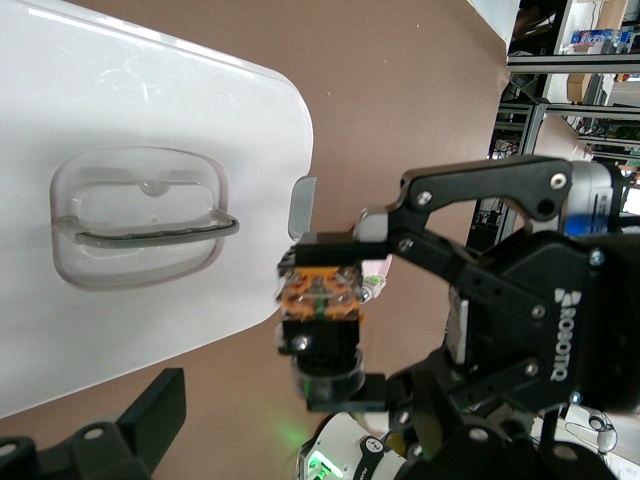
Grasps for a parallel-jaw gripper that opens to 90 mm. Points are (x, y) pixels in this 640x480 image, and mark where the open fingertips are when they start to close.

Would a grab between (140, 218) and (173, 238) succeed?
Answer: No

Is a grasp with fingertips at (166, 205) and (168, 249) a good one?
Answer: Yes

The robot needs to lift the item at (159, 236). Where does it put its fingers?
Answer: [[157, 249], [158, 207]]

